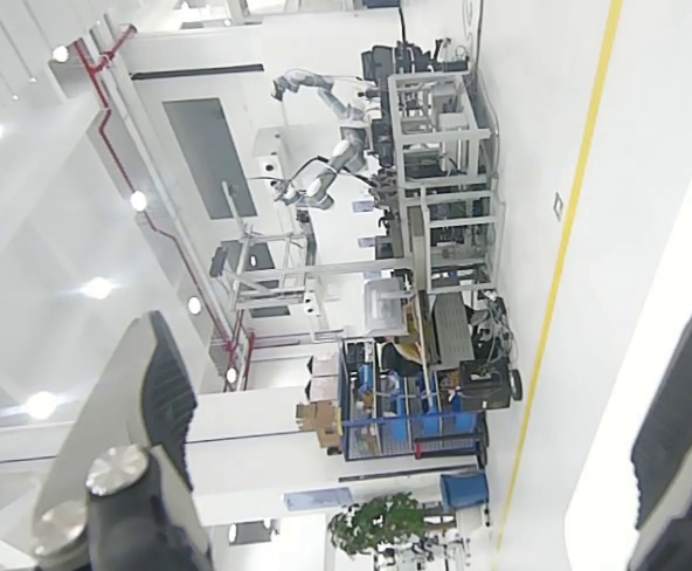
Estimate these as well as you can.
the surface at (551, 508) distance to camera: 328.9 centimetres
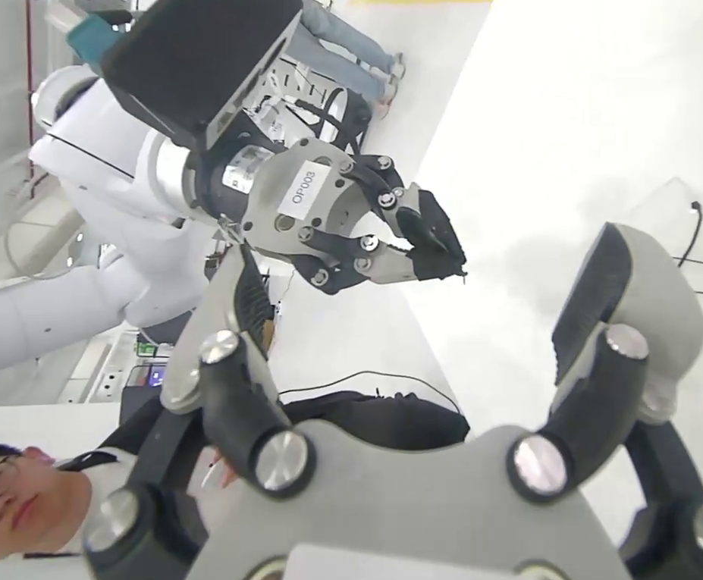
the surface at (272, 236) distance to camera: 18.8 centimetres
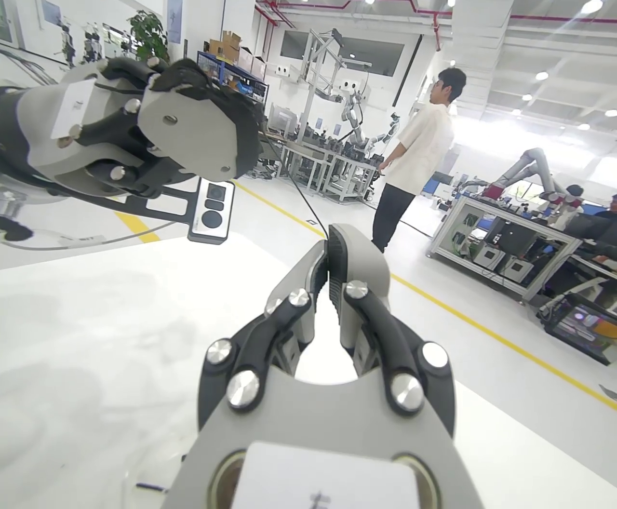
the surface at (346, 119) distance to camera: 349.8 centimetres
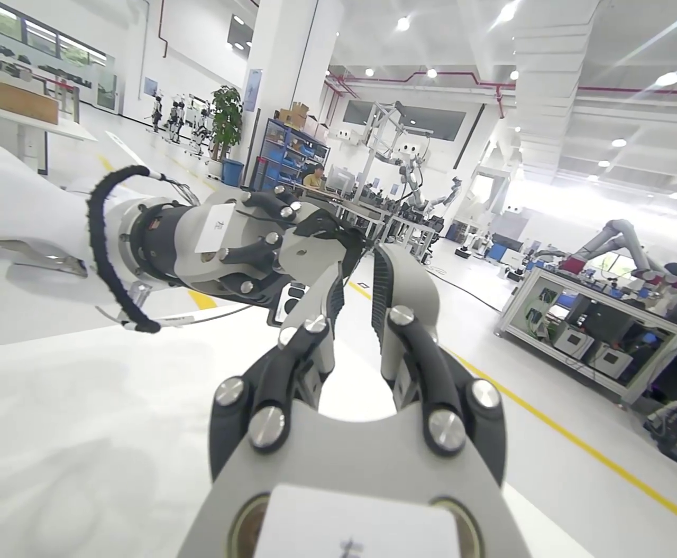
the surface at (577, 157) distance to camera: 570.7 centimetres
